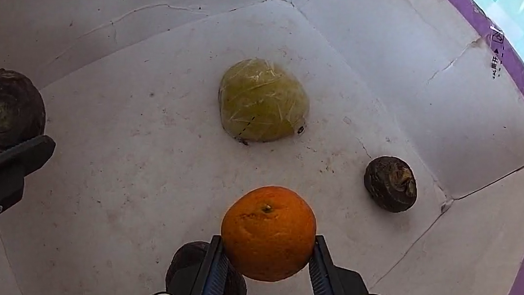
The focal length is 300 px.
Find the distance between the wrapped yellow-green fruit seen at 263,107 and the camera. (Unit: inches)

7.0 in

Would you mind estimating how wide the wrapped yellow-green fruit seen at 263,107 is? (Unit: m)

0.057 m

